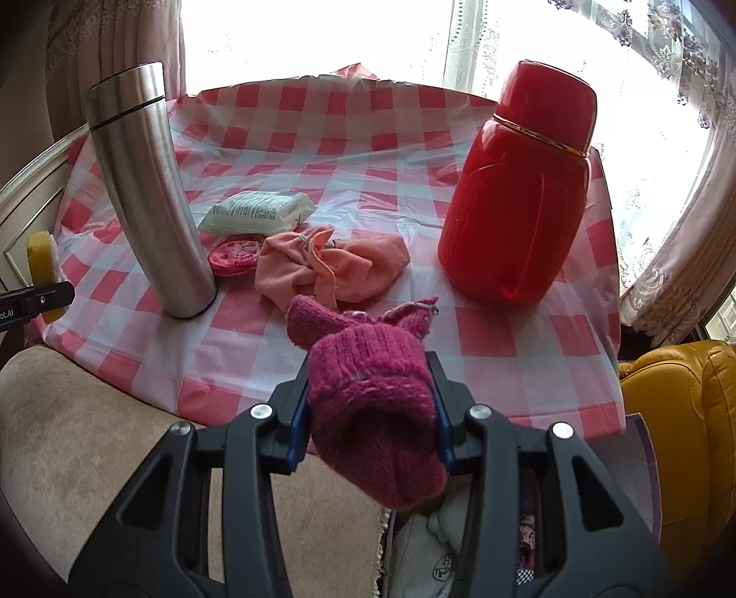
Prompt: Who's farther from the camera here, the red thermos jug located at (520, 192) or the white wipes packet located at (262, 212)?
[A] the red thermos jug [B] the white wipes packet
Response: [B]

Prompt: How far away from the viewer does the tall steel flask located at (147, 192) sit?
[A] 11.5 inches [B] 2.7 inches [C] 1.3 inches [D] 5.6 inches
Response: [D]

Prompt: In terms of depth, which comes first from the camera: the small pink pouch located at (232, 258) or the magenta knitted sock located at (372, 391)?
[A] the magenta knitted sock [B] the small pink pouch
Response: [A]

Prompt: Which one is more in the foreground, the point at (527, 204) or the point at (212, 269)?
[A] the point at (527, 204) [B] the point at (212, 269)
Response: [A]

